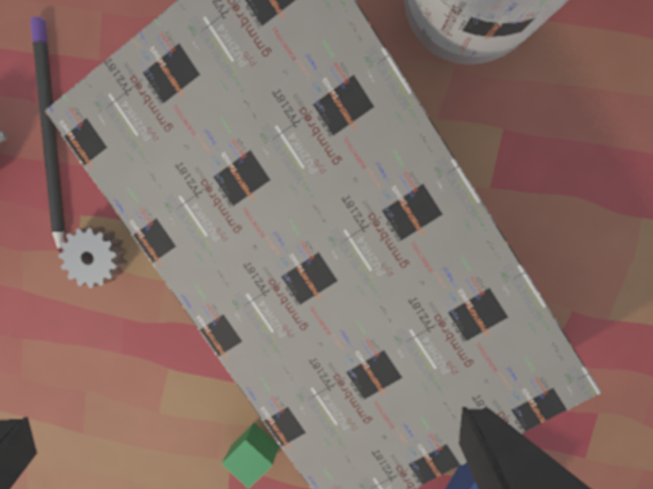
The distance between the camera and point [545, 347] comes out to 21.5cm.
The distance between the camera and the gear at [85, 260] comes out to 26.8cm.
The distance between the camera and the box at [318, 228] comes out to 21.7cm.
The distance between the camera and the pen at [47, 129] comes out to 26.3cm.
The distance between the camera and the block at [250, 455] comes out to 26.2cm.
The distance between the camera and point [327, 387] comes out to 22.5cm.
